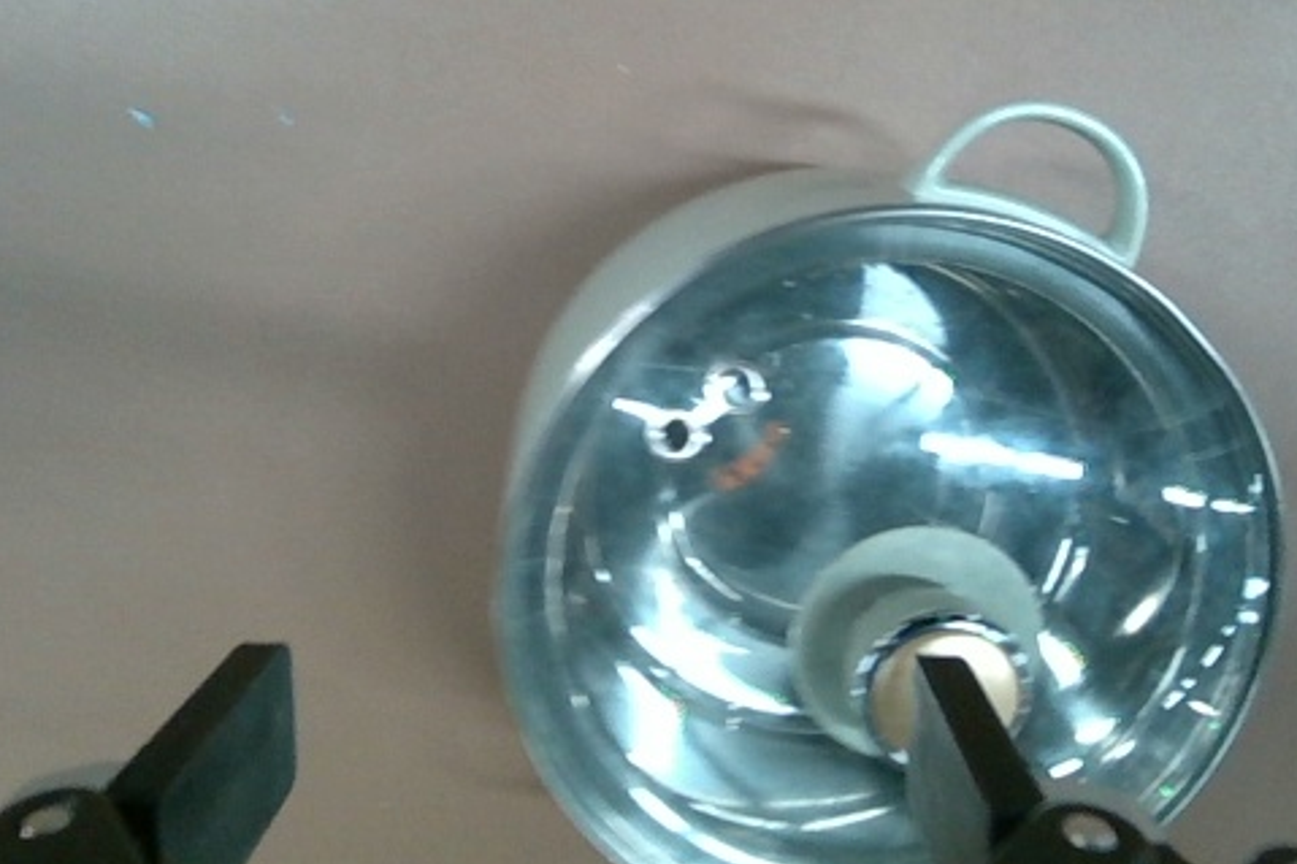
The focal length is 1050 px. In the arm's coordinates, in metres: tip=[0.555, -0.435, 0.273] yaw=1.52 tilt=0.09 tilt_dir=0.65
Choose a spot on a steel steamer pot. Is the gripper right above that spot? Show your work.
Steel steamer pot: at (851, 423)
Where the gripper would land: (605, 443)
Offset right in the picture ≈ 0.095 m
Offset up in the picture ≈ -0.022 m
Picture right, in the arm's axes = (cos(yaw), sin(yaw)) = (cos(1.52), sin(1.52)) = (0.051, 0.999)
Picture up, in the arm's axes = (-sin(yaw), cos(yaw)) = (-0.999, 0.051)
Move = offset right * picture right + offset up * picture up = 0.095 * (0.051, 0.999) + (-0.022) * (-0.999, 0.051) = (0.027, 0.094) m
Goal = tip + move = (0.555, -0.435) + (0.027, 0.094) = (0.582, -0.341) m
Length of the move = sqrt(0.027^2 + 0.094^2) = 0.098 m
Lined up (within 0.02 m)? 0.098 >= 0.02, so no
